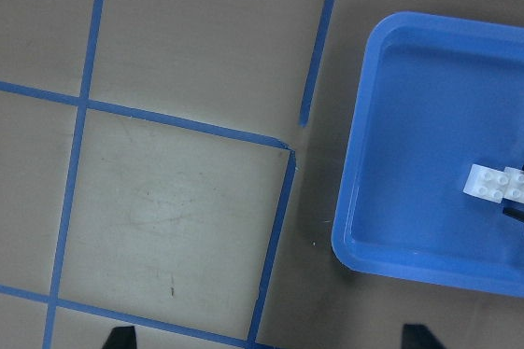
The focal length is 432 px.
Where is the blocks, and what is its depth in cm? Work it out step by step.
Location: (503, 186)
Endpoints: (498, 202), (501, 171)
Size in pixels = √((501 - 498)² + (202 - 171)²) = 31 px
True size ≈ 3.3 cm
Distance = focal length × true size / size in pixels = 432 × 3.3 / 31 = 46.0 cm
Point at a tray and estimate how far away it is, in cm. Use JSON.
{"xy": [357, 247], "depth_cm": 47.4}
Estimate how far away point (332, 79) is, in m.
0.46
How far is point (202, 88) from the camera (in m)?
0.47
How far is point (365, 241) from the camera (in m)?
0.48
